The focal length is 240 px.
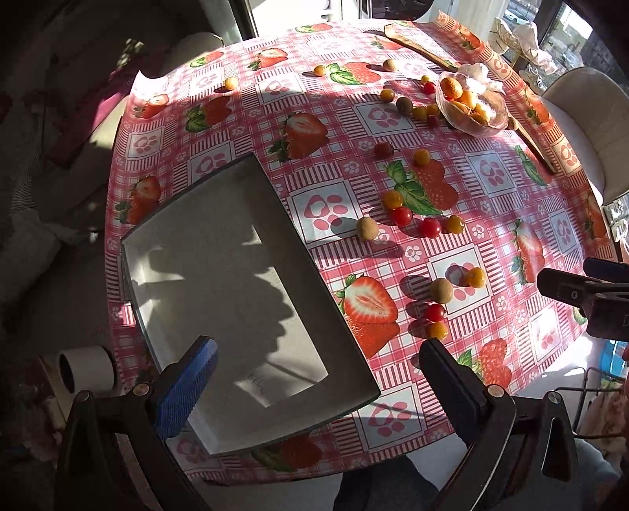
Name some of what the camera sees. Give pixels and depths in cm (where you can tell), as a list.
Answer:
- tan fruit (366, 229): 24.5 cm
- white roll (85, 370)
- empty grey tray (244, 299): 25.7 cm

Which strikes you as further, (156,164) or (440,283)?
(156,164)

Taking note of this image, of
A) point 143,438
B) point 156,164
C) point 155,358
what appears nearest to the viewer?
point 143,438

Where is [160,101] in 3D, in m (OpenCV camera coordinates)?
(-0.332, -0.354, 0.342)

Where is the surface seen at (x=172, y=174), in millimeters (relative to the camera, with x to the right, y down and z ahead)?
(-220, -143, 303)

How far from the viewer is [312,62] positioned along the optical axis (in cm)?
32.9

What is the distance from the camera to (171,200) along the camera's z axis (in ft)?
0.830

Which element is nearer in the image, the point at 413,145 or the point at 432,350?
the point at 432,350

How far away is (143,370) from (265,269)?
215mm

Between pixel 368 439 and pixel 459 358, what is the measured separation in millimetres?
140

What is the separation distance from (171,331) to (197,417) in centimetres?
11.0

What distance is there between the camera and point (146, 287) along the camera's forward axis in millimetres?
257

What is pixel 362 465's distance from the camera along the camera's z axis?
21.1 centimetres

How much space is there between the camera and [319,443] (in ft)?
0.744

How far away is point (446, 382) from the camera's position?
80 mm

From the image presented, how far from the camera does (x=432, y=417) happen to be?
221 millimetres

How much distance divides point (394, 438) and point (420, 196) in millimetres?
290

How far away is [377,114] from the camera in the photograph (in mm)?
295
